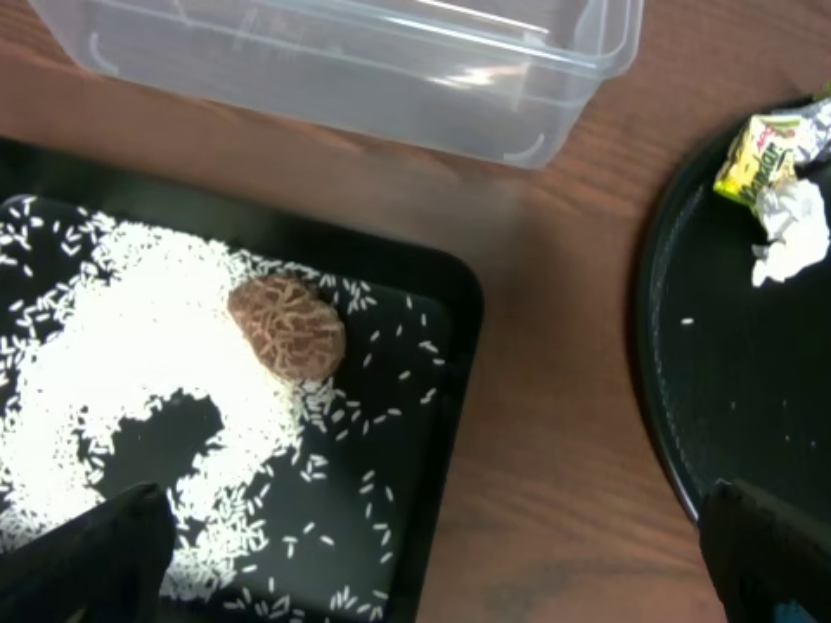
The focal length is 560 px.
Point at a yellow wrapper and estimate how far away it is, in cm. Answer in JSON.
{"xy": [759, 161], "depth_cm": 32.4}
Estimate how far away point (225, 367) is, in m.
0.279
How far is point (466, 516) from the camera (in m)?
0.272
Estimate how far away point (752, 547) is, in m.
0.082
